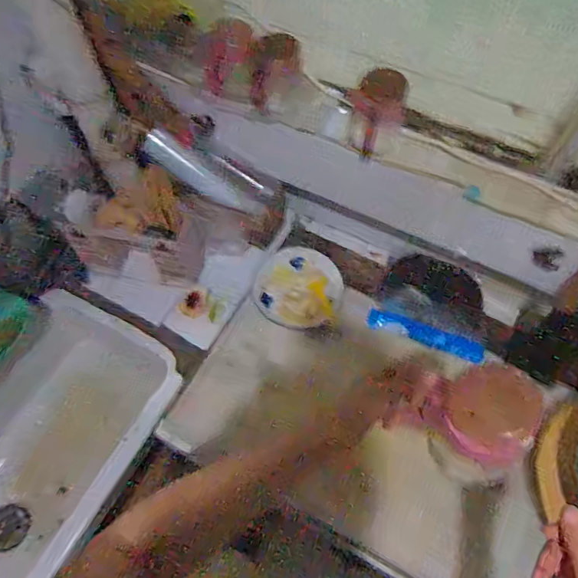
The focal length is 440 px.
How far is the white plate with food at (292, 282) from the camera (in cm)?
90.9
